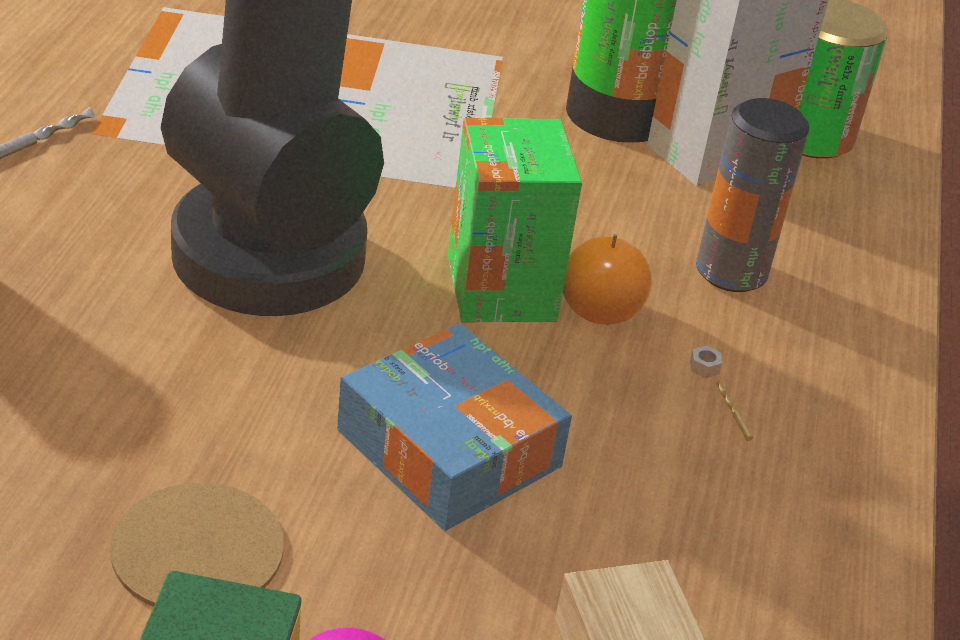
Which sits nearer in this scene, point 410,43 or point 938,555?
point 410,43

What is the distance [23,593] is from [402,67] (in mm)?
624

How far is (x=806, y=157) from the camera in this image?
1.275m

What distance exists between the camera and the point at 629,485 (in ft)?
3.135

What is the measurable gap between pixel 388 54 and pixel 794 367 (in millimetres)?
474

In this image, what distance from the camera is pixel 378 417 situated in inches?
36.24

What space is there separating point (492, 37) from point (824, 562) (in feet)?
2.063

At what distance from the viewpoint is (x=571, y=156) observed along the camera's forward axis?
102.2 centimetres

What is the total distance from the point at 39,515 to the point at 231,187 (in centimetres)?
23.9

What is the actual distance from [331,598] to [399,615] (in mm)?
39

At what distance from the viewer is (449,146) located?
4.037 ft

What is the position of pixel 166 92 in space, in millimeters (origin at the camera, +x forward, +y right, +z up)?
(1248, -250, 181)

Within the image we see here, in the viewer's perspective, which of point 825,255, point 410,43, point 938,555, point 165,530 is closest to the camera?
point 165,530

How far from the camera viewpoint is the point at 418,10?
4.594 ft

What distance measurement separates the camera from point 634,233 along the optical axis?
1165mm

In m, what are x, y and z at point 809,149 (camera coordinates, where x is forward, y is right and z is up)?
(1.267, 0.267, 0.138)

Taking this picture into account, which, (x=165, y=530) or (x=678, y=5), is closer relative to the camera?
(x=165, y=530)

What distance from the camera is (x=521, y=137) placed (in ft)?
3.391

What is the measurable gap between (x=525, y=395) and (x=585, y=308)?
12.8 cm

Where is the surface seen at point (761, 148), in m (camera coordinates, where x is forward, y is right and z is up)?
(1.042, 0.187, 0.114)

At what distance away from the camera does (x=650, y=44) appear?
120.8cm

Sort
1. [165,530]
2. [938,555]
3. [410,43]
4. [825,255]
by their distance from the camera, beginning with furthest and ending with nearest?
[938,555] → [410,43] → [825,255] → [165,530]
